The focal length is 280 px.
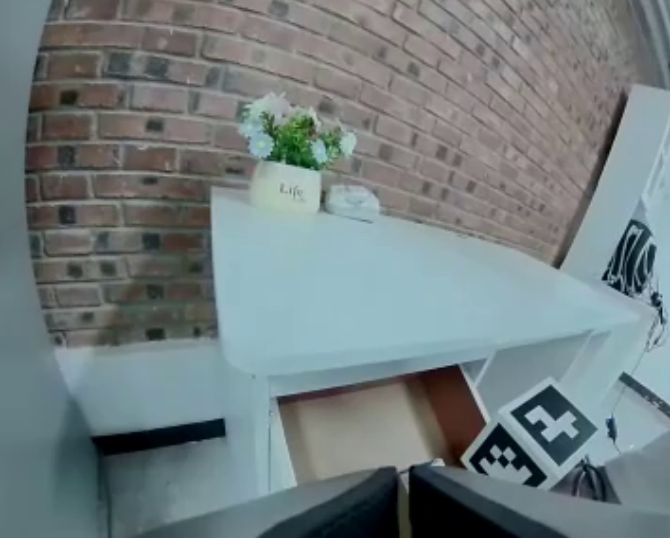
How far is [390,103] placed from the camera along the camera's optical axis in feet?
2.322

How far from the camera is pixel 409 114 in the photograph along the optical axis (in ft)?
2.421

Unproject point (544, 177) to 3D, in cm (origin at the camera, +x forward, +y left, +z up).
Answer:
(104.8, -87.1, 44.4)

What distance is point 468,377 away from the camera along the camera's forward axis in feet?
1.213

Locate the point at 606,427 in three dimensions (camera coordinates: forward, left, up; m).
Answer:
(0.974, -1.486, -0.815)

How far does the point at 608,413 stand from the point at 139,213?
241.3 cm

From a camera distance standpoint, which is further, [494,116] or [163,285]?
[494,116]

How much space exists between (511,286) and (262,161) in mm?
454

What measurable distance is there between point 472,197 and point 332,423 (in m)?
0.888

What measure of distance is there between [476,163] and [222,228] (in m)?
0.865

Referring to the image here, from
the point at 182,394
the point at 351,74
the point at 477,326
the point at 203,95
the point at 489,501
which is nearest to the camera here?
the point at 489,501

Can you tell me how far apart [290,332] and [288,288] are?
5.8cm

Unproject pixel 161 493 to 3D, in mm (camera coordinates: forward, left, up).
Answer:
(601, 512, -572)

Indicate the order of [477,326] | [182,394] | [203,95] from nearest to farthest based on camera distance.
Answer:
[477,326], [203,95], [182,394]

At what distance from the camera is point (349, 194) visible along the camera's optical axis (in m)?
0.608

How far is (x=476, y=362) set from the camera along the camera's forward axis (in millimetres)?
370

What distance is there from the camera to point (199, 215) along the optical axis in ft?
2.091

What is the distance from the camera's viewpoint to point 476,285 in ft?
1.161

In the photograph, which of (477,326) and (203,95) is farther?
(203,95)

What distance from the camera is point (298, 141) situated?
46.2 cm

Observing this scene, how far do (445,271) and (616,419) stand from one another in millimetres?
1970

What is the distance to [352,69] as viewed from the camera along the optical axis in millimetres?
641

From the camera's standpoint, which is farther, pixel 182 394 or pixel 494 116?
pixel 494 116
